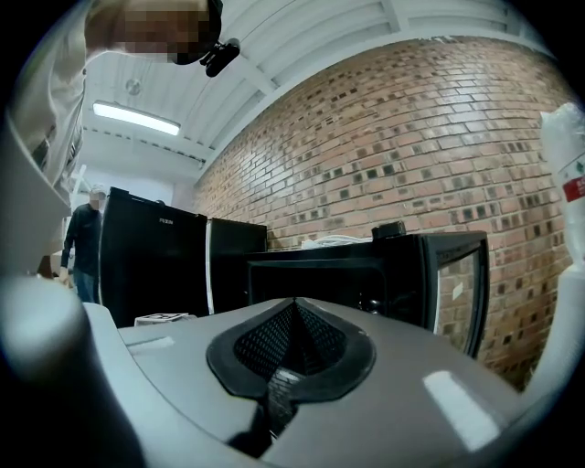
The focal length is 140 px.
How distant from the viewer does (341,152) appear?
2.083 ft

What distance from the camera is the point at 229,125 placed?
5.414 feet

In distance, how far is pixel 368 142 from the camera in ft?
1.805

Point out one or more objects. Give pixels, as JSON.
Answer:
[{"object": "fridge", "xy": [319, 275]}, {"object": "person", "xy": [84, 246]}]

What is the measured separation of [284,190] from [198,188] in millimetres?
2149

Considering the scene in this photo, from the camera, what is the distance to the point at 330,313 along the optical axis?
82 millimetres

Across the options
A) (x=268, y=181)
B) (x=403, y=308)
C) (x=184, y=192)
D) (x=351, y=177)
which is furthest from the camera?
(x=184, y=192)

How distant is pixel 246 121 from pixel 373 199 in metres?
1.679

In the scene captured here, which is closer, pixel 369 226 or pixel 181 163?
pixel 369 226

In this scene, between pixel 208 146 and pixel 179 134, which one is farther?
pixel 208 146

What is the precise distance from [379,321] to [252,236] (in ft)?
2.560

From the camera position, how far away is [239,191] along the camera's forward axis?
119.5 cm

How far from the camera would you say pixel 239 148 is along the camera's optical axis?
1.321 m

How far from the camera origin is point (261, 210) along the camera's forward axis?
3.149 feet

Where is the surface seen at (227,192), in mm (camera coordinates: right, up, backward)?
(-710, 412, -1347)

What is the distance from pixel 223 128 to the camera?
5.612 ft

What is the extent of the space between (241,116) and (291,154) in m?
1.478

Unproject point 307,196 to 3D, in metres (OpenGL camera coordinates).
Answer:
(0.072, 0.193, -0.738)
